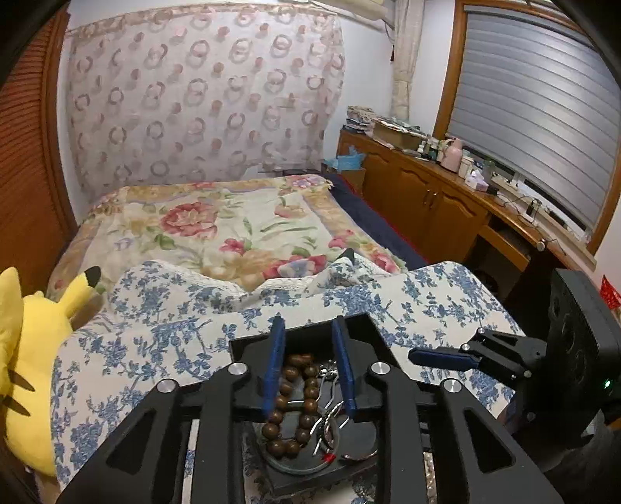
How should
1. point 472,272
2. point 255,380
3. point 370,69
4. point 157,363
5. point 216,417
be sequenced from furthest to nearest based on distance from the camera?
point 370,69 → point 472,272 → point 157,363 → point 255,380 → point 216,417

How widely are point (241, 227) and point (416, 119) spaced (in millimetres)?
1797

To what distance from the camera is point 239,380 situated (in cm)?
7.3

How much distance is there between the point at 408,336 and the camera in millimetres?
270

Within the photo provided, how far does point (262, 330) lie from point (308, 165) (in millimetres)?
2063

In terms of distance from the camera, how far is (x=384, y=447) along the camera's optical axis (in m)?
0.048

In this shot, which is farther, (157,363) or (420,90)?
(420,90)

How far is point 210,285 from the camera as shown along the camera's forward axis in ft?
2.012

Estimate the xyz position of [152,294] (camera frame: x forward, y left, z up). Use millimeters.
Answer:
(501, 394, -75)

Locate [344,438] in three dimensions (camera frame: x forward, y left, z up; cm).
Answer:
(17.1, -3.1, -15.7)

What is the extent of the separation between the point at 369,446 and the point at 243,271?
60.6 centimetres

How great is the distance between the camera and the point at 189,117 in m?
1.382

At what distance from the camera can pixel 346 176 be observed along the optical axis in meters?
1.762

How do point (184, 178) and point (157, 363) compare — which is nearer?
point (157, 363)

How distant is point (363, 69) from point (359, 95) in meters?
0.271

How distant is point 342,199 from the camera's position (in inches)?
48.13

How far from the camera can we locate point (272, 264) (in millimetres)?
729

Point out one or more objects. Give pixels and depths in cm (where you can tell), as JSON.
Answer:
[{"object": "box", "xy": [243, 342]}, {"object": "flowered bedspread", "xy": [233, 229], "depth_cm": 89.0}, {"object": "yellow plush toy", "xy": [27, 349]}]
